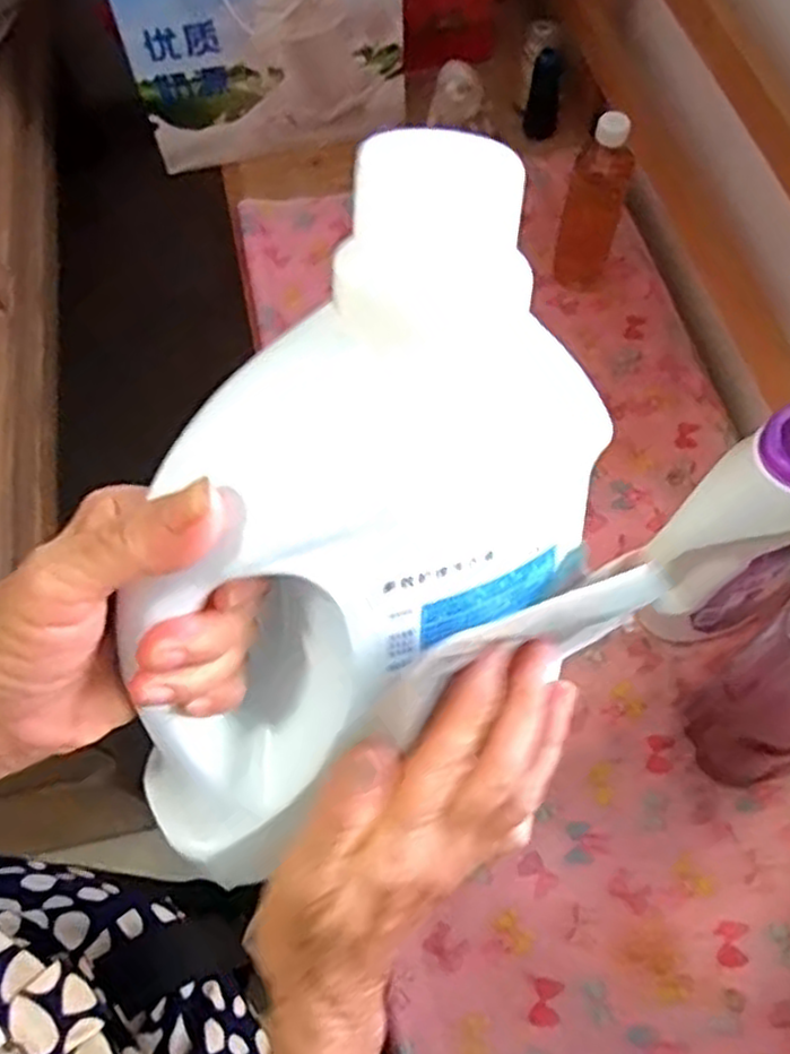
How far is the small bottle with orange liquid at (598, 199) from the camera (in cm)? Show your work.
Edges: (618, 111), (571, 289)
Real span ≈ 20.2 cm
Apparent span = √((618 - 571)² + (289 - 111)²) = 184 px
Focal length ≈ 820 px
Depth = focal length · real span / apparent span = 820 · 20.2 / 184 = 90.0 cm
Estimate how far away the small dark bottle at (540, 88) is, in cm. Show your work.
Edges: (547, 46), (537, 141)
Real span ≈ 12.6 cm
Apparent span = √((547 - 537)² + (141 - 46)²) = 96 px
Depth = focal length · real span / apparent span = 820 · 12.6 / 96 = 107.6 cm
